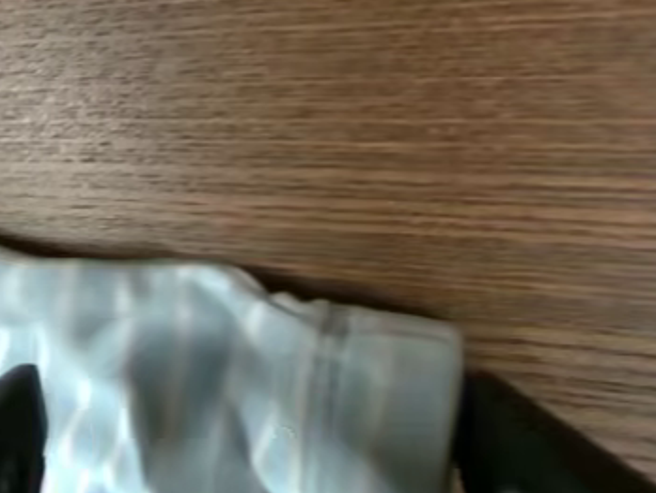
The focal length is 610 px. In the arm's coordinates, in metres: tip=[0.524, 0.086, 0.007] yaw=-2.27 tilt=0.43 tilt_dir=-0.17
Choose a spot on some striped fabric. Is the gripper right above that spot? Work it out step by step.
Striped fabric: at (254, 401)
Spot straight below the gripper: (272, 378)
Gap right in the picture ≈ -0.004 m
Gap up in the picture ≈ -0.005 m
Picture right, in the arm's axes = (cos(yaw), sin(yaw)) = (cos(-2.27), sin(-2.27)) = (-0.644, -0.765)
Picture up, in the arm's axes = (-sin(yaw), cos(yaw)) = (0.765, -0.644)
Move = gap right × picture right + gap up × picture up = -0.004 × (-0.644, -0.765) + (-0.005) × (0.765, -0.644) = (-0.001, 0.006) m
Goal = tip + move = (0.524, 0.086) + (-0.001, 0.006) = (0.523, 0.092) m
Length of the move = √((-0.001)² + 0.006²) = 0.006 m
Lined up (within 0.02 m)? 0.006 < 0.02, so yes
